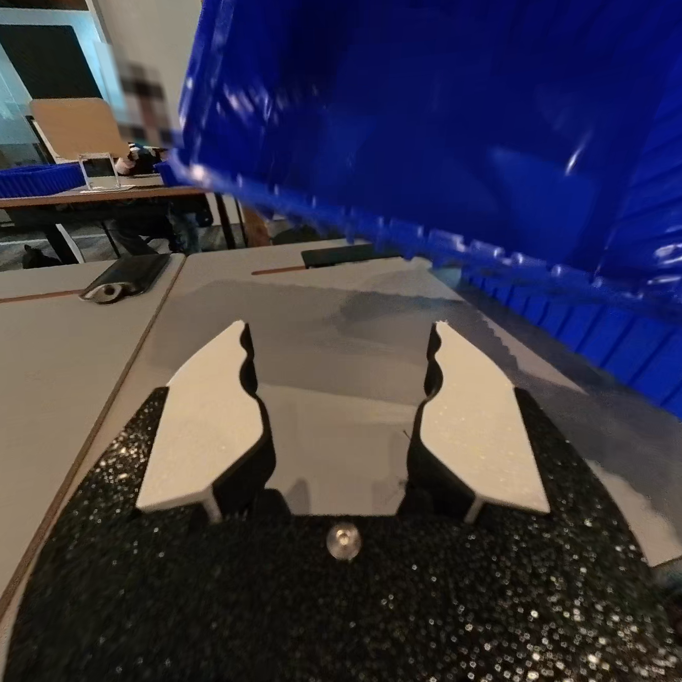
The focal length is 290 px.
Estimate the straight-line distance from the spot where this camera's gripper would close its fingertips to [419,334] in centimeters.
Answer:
29.9

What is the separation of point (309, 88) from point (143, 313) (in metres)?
0.41

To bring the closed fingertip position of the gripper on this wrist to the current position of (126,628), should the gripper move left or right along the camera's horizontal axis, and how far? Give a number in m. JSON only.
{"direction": "left", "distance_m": 0.030}

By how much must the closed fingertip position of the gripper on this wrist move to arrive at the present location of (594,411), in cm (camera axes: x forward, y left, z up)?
(15.9, -26.8, -8.3)

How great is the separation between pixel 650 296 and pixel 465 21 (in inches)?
12.34

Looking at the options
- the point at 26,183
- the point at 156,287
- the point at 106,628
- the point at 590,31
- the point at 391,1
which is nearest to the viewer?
the point at 106,628

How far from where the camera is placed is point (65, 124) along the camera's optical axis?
1357mm

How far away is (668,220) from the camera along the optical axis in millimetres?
254

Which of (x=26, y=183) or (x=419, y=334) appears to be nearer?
(x=419, y=334)

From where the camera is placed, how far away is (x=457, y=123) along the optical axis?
295mm

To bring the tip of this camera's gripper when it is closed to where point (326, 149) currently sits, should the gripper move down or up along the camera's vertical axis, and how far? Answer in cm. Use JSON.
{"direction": "up", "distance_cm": 19.5}

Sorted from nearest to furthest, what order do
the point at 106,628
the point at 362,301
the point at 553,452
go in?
1. the point at 106,628
2. the point at 553,452
3. the point at 362,301

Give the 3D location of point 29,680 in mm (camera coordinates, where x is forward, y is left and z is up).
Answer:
(39, 42, -46)

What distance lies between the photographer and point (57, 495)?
24.2 cm

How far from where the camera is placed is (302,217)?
23.3 centimetres

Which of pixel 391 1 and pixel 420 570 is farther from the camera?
pixel 391 1

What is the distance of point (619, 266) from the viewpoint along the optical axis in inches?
11.11

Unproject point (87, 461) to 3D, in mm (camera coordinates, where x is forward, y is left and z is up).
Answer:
(267, 237, -113)

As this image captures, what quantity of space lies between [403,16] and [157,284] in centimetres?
55.2

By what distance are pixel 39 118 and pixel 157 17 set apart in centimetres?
232.1

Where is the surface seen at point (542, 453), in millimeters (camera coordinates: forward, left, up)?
(69, -48, -27)

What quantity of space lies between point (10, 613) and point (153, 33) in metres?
4.20

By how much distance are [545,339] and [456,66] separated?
345 mm

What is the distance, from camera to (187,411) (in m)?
0.08

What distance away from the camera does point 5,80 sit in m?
2.65

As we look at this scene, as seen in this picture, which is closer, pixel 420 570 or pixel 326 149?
pixel 420 570

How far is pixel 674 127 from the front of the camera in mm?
262
